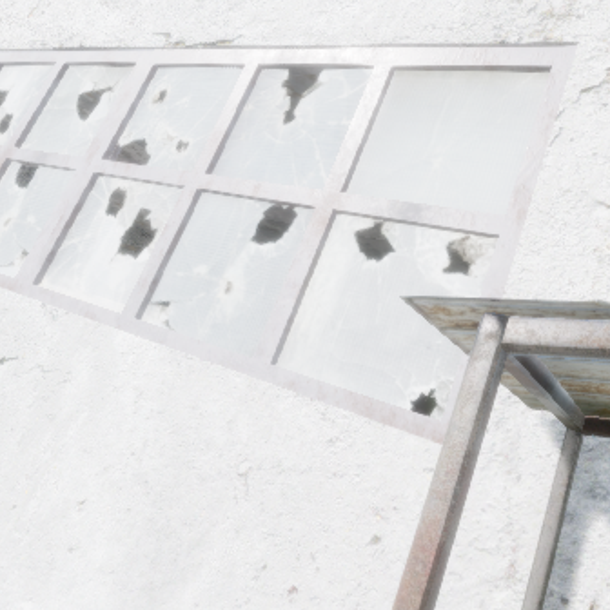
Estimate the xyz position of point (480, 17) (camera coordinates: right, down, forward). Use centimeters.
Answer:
(119, -196, 365)

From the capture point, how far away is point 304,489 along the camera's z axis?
3.23 meters

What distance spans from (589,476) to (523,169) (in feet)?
5.54

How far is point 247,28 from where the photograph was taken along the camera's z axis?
16.2 ft

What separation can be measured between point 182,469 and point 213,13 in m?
3.94

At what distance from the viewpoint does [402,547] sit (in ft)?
9.34

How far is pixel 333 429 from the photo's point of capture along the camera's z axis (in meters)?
3.25

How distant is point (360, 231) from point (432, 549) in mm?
13747

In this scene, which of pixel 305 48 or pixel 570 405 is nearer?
pixel 570 405

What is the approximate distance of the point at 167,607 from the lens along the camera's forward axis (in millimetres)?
3450

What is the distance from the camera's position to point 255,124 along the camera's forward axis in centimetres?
1092

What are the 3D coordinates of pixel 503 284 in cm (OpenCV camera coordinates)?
(108, -11, 301)

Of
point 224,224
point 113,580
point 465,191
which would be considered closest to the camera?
point 113,580

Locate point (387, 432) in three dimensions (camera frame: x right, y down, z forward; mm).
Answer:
(446, 657, 3070)

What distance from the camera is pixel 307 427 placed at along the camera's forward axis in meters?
3.34

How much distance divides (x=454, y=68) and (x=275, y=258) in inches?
725

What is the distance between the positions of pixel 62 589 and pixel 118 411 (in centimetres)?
102

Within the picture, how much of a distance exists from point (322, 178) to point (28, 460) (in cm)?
891

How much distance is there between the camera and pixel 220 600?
3289 mm

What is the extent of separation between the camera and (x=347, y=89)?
8.34 metres

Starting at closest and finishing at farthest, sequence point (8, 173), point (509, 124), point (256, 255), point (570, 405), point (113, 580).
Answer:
1. point (570, 405)
2. point (113, 580)
3. point (8, 173)
4. point (509, 124)
5. point (256, 255)

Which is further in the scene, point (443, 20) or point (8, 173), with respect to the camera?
point (8, 173)

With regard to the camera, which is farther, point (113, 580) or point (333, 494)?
point (113, 580)
